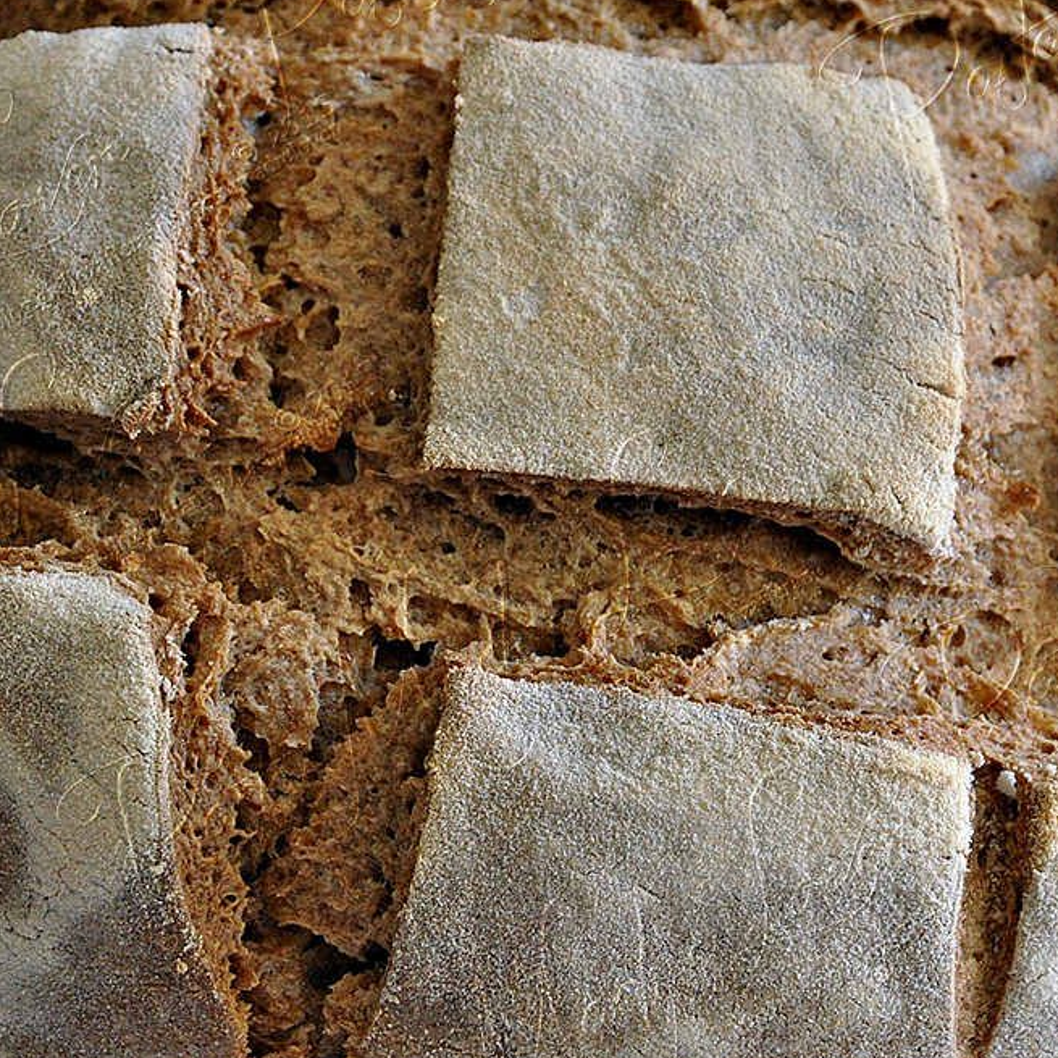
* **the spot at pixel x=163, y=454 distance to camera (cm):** 35.2
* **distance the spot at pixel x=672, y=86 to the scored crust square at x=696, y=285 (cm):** 3.2
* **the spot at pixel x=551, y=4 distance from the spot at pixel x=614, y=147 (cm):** 3.8
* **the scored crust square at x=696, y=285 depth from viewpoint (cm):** 34.1
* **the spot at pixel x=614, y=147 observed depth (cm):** 35.0
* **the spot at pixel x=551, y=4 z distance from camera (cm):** 37.8
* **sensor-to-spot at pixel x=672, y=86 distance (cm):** 35.6
